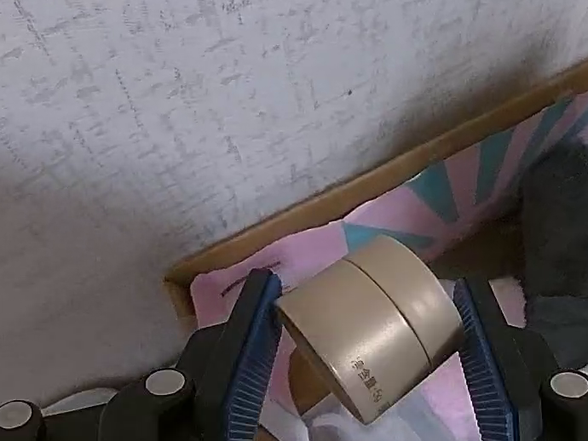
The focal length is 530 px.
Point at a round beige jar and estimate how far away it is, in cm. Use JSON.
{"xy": [377, 318], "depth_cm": 10.4}
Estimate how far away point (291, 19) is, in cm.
13.9
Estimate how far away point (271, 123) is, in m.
0.166
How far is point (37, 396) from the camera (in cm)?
20.0
